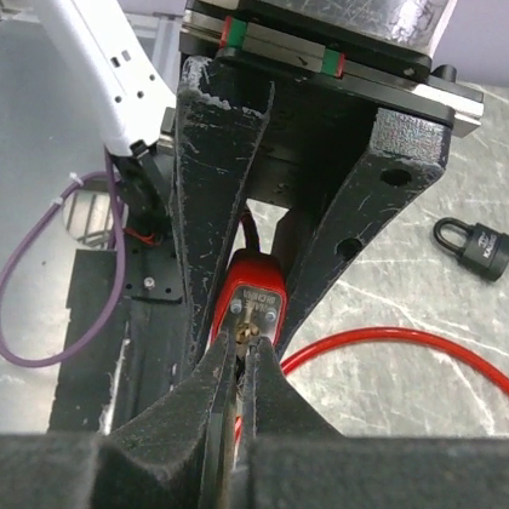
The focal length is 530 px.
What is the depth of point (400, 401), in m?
0.535
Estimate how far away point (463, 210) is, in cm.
63.5
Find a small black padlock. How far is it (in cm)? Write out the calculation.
Position in the image: (485, 252)
Edge pixels: (433, 231), (508, 262)
Span in pixels = sqrt((508 - 433)^2 + (262 - 231)^2) = 81 px
Physical span ≈ 8.8 cm
Depth = focal length * physical span / span in pixels = 530 * 8.8 / 81 = 57.6 cm
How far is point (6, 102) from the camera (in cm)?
60.8
